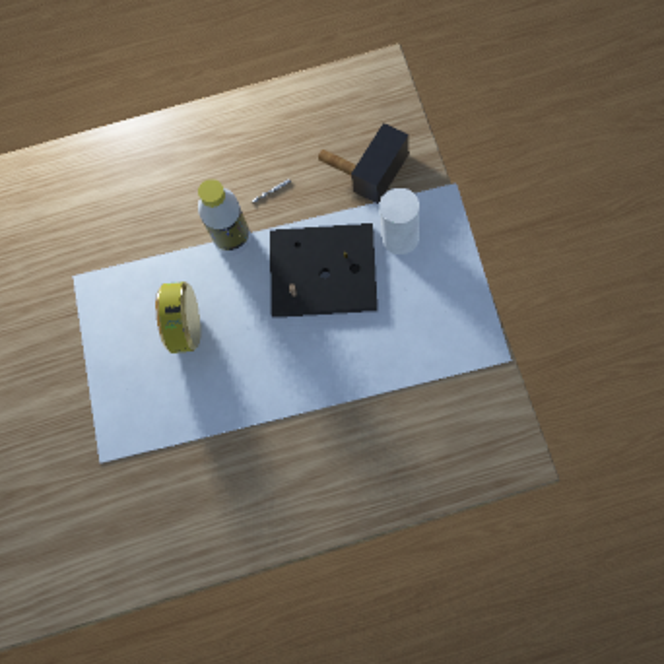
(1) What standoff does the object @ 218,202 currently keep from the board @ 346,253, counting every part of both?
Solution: 26mm
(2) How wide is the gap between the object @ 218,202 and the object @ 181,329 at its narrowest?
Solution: 67mm
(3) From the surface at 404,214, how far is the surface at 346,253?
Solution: 102mm
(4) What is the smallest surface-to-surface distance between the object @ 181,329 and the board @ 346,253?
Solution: 90mm
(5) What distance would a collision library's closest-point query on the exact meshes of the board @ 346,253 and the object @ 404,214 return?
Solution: 11mm
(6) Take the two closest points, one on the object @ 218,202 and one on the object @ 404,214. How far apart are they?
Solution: 170mm
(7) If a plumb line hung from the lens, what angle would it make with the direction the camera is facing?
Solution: 20 degrees
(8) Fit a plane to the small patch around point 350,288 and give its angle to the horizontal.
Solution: 0 degrees
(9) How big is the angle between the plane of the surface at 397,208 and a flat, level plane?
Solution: 0 degrees
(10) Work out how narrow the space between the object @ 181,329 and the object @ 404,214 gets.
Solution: 245mm
